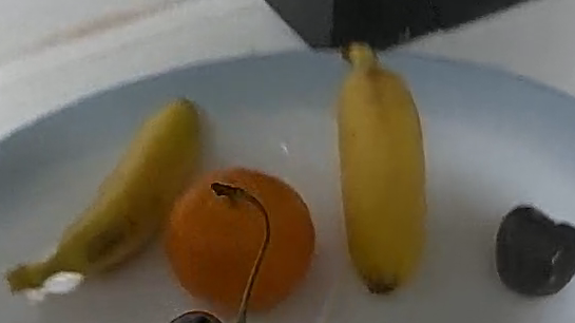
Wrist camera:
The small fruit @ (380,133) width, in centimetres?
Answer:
Around 2.9cm.
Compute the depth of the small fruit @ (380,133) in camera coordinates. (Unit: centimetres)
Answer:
Around 21.8cm.
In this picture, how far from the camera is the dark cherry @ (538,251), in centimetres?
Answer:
Around 18.5cm.
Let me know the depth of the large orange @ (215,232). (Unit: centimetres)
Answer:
Around 19.8cm.
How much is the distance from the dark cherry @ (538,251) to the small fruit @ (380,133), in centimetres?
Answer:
Around 6.8cm.
